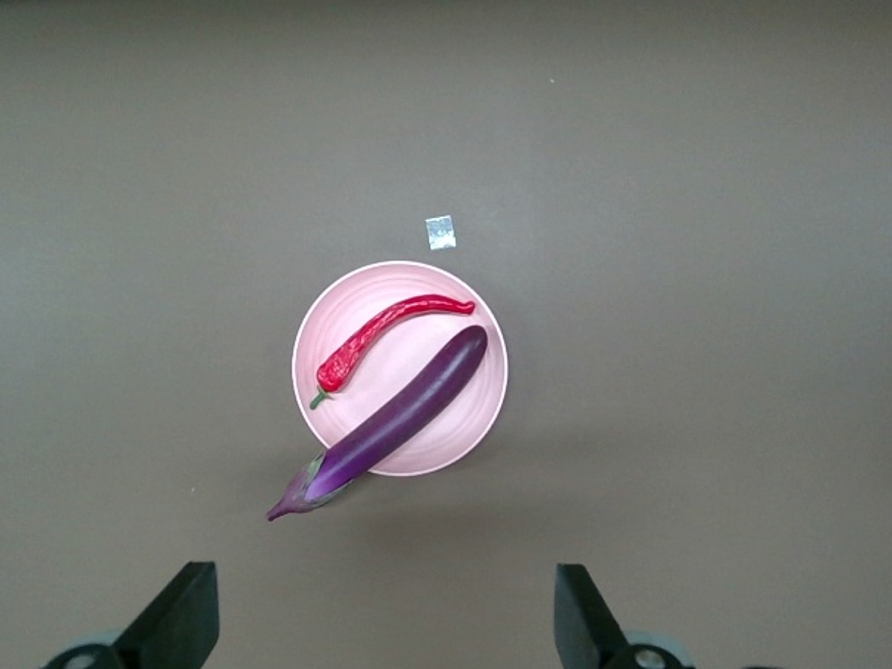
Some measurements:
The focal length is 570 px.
What up/down adjustment of the end effector, in its own frame, centers it on the red chili pepper, in centimetres? Round it. Count up as positive.
3
The eggplant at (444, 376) is on the left or the right of the end effector?
right
Does the pink plate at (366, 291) appear on the right-hand side relative to the gripper? Write 1 for yes and 0 for no.
0
